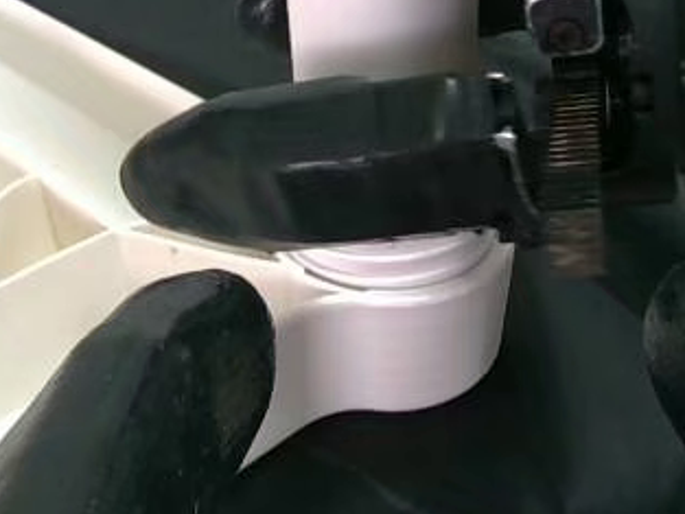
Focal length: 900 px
The depth of the surface at (368, 213) is 5.6 in.
The direct distance between the surface at (670, 281) and the surface at (620, 495) works out to 4.1 in.
A string stretched from the surface at (215, 434) to the surface at (360, 462) would measure 4.5 in.
The surface at (114, 510) sits 2.5 in from the camera.
From where the picture was taken, the surface at (670, 281) is about 3.7 in away.
Between the surface at (360, 462) and the surface at (215, 434), the one closer to the camera is the surface at (215, 434).
Relative to the camera, the surface at (620, 495) sits at a depth of 7.2 in.
From the lens, the surface at (259, 123) is about 5.6 in away.
